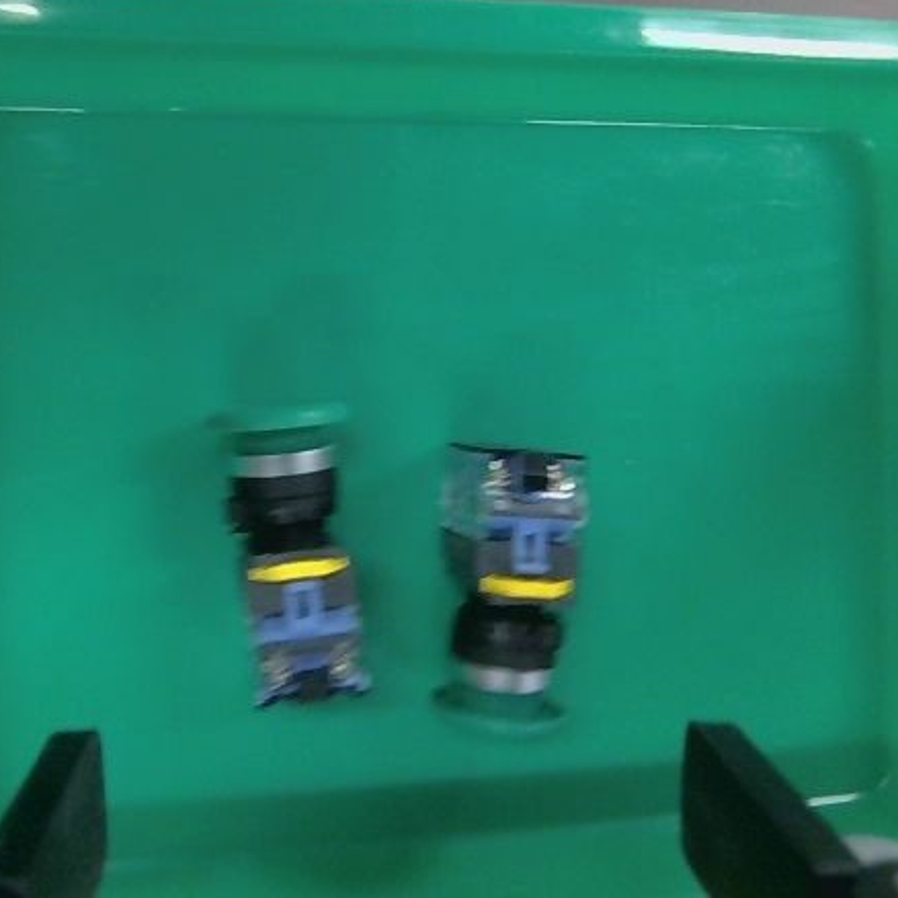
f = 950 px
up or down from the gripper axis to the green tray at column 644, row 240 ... up
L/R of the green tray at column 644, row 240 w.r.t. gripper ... right
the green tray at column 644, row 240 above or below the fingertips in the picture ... above
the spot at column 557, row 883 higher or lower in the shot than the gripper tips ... lower
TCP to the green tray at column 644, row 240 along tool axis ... 14.1 cm
